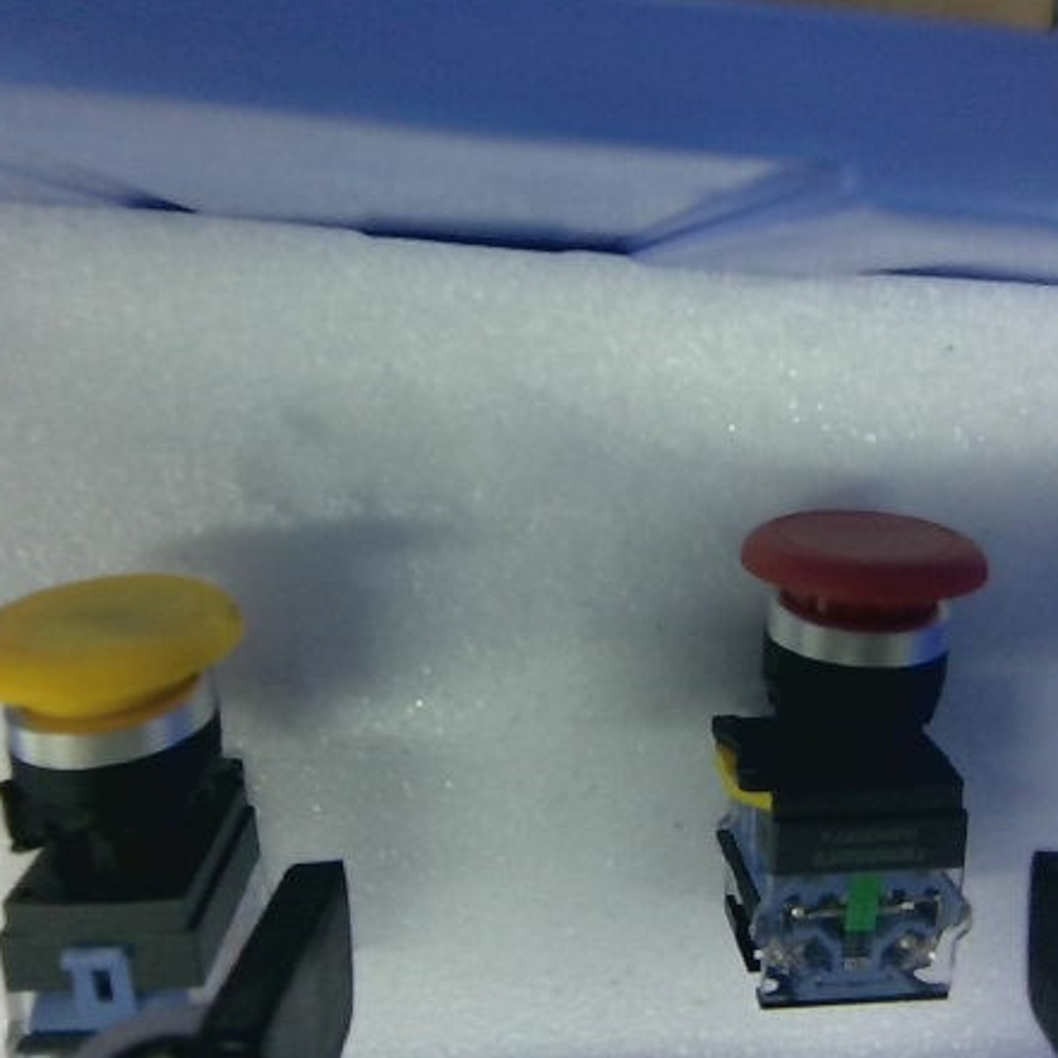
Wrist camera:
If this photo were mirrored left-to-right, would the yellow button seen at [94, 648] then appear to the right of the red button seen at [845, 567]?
yes
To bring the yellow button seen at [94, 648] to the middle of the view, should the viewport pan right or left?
left
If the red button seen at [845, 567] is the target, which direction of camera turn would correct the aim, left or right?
right
